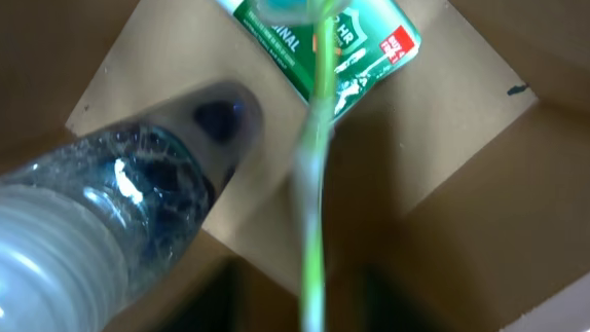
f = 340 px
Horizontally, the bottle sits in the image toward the left.
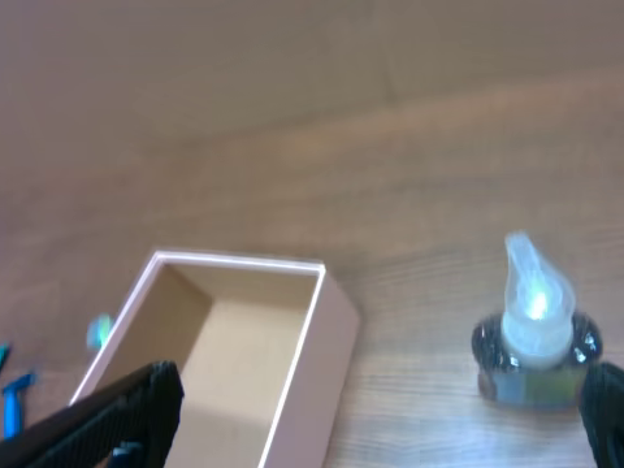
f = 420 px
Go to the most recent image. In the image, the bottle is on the right.
